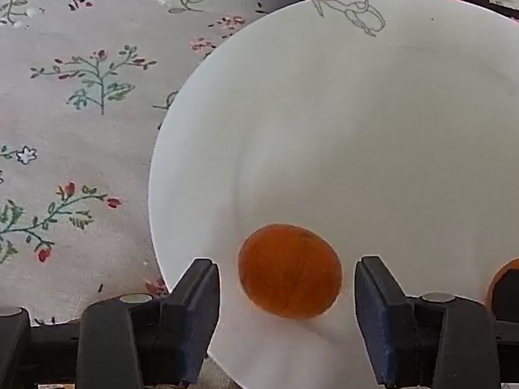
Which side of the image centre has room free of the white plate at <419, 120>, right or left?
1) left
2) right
1
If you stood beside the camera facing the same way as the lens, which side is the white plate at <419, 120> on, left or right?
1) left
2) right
2
